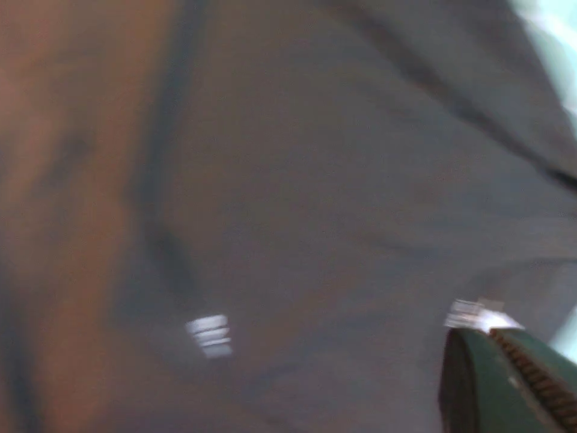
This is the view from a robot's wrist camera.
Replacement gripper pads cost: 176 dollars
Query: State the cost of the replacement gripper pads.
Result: The replacement gripper pads cost 176 dollars.
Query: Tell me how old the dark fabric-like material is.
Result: I can't tell the age of the dark material from a photo.
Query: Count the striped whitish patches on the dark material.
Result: There are two striped whitish patches.
Query: Find which of the spot at pixel (53, 251) and the spot at (475, 314) lies farther from the camera.
Result: The spot at (475, 314)
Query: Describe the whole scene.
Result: A blurry close-up shows dark, greyish-brown material filling most of the view, with a browner tone on the left and darker bands running across it. Pale, slightly greenish areas show along the right side, and a dark ridged object sits in the bottom right corner.
